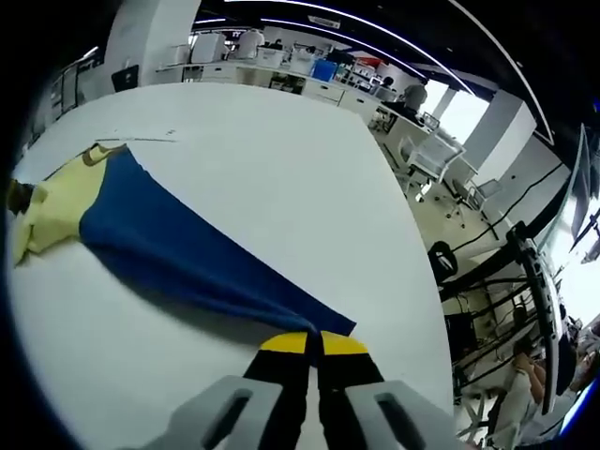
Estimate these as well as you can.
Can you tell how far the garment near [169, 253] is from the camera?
About 14 cm.
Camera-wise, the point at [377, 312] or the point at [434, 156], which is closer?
The point at [377, 312] is nearer.
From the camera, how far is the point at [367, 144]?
Roughly 49 cm.
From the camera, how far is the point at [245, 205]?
Approximately 22 cm.
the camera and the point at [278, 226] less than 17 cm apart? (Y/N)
N
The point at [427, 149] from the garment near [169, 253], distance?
About 223 cm apart.
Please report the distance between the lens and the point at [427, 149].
It's 165 cm away.
